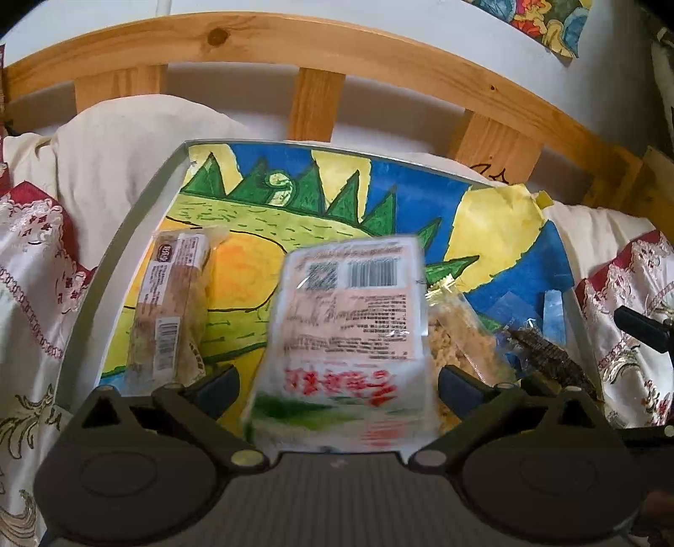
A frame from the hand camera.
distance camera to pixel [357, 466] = 6 centimeters
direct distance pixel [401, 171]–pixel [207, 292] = 19 centimeters
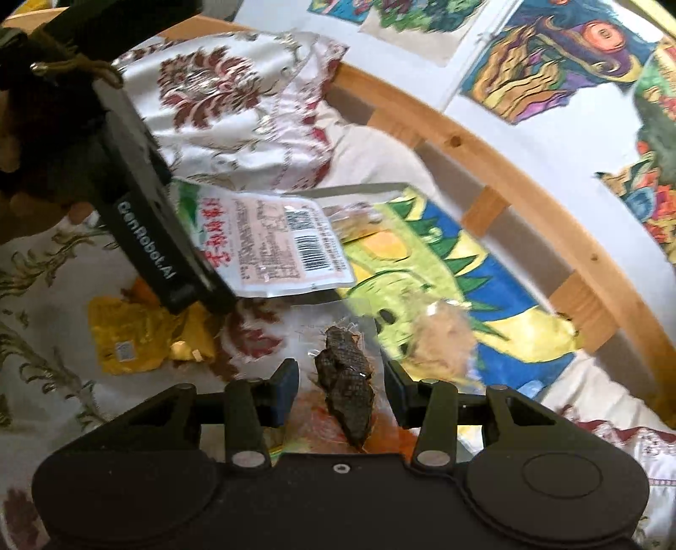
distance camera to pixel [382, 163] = 48 centimeters
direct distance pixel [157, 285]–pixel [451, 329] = 26 centimeters
